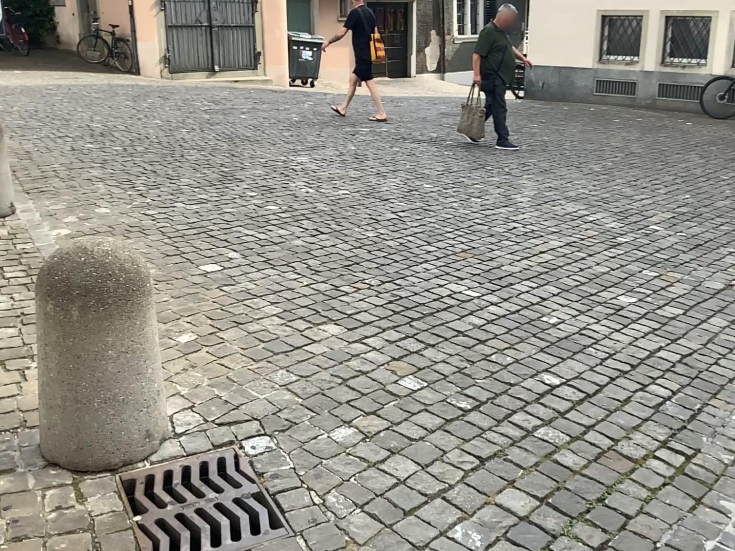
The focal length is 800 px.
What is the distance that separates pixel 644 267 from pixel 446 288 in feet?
4.74

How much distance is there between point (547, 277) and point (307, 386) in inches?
79.8

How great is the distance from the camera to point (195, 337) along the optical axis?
3.47 m

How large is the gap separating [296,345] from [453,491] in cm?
120

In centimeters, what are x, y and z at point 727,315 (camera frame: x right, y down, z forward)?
(191, 21, 419)

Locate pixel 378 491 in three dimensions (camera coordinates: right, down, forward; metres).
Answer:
(0.03, 0.65, 2.44)

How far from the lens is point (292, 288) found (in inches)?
162

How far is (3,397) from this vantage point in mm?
2895

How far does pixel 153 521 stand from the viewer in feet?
7.55

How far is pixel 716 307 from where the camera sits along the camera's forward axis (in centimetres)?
429

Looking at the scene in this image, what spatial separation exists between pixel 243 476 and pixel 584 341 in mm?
1869

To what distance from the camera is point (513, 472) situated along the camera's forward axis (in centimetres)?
260

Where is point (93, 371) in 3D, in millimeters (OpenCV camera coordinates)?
(-820, 288, 2431)

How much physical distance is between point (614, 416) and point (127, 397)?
69.6 inches

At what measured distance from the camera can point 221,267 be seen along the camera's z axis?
4372mm

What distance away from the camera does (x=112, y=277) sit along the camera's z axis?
2.39m

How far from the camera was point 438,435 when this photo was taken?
110 inches

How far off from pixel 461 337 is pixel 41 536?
2.00 metres
